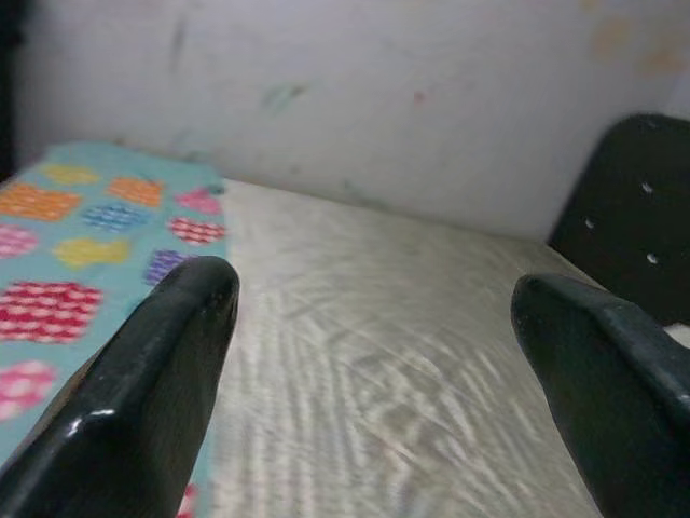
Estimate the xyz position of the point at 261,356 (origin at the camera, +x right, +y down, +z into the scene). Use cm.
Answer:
(-13.6, 15.1, 66.6)

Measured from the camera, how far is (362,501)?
497 millimetres

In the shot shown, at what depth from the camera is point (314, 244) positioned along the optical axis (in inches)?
42.51

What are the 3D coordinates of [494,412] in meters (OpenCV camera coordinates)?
(0.231, 0.249, 0.702)

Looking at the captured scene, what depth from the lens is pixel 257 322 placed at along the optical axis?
29.10 inches

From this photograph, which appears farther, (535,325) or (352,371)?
(352,371)

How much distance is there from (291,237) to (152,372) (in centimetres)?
102.2

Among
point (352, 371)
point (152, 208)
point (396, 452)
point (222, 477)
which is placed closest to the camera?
point (222, 477)

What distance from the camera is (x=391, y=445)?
1.915 ft

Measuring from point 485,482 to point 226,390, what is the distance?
1.190 ft

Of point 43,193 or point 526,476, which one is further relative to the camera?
point 43,193

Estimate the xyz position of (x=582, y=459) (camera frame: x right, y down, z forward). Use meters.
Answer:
(0.041, 0.036, 0.077)

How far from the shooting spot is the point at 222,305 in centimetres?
8.8

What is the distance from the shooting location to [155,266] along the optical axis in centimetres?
79.5

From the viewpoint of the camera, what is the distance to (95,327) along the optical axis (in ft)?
2.025

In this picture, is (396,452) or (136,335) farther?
(396,452)

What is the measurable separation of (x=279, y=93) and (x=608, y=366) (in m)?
1.341

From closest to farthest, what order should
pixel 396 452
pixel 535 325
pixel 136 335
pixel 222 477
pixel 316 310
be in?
pixel 136 335
pixel 535 325
pixel 222 477
pixel 396 452
pixel 316 310

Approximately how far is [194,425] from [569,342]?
0.070 meters

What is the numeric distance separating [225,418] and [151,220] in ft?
1.813

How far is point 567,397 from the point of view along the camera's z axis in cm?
8.2

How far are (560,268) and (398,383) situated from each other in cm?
100.3

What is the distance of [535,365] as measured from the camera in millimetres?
95
